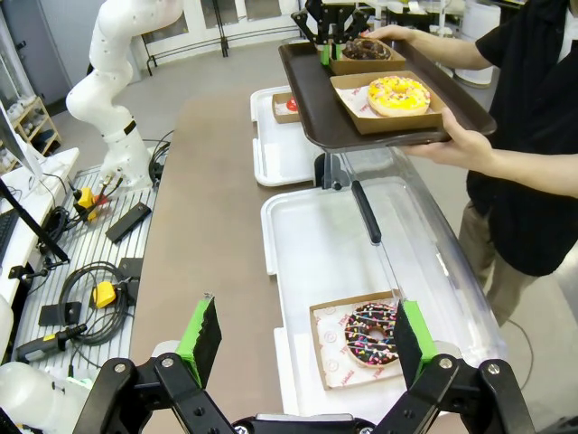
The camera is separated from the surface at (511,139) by 20.4 in.
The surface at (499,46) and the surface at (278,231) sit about 25.3 in from each other.
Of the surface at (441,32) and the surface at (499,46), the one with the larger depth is the surface at (441,32).
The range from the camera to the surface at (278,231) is 24.2 in.
